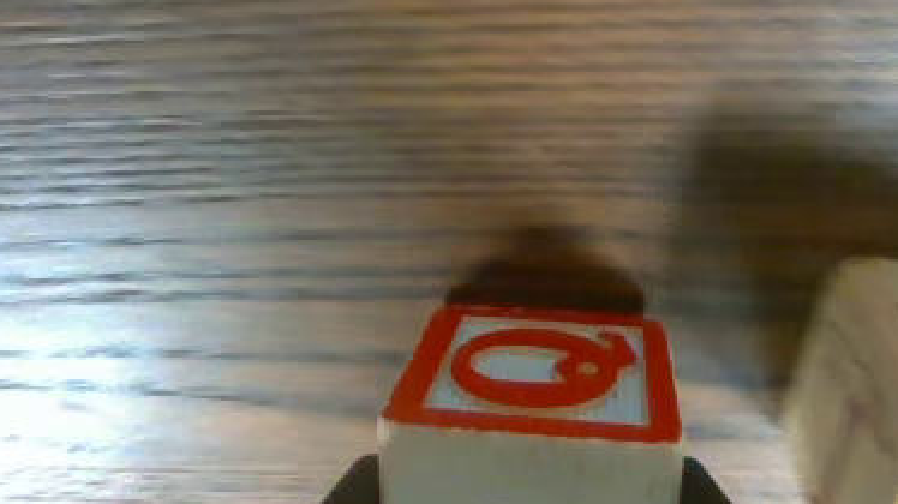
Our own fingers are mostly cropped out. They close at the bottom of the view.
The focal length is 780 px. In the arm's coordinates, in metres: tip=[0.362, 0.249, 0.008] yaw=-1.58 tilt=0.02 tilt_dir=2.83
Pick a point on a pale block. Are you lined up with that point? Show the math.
Pale block: at (531, 430)
Spot straight below the gripper: (519, 498)
Error right in the image ~ 0.002 m
Error up in the image ~ 0.021 m
Image right, in the arm's axes = (cos(yaw), sin(yaw)) = (cos(-1.58), sin(-1.58)) = (-0.009, -1.000)
Image up, in the arm's axes = (-sin(yaw), cos(yaw)) = (1.000, -0.009)
Move = error right * image right + error up * image up = 0.002 * (-0.009, -1.000) + 0.021 * (1.000, -0.009) = (0.021, -0.002) m
New position = tip + move = (0.362, 0.249) + (0.021, -0.002) = (0.383, 0.247) m
Length of the move = sqrt(0.021**2 + (-0.002)**2) = 0.021 m
Lined up (within 0.02 m)? 0.021 >= 0.02, so no
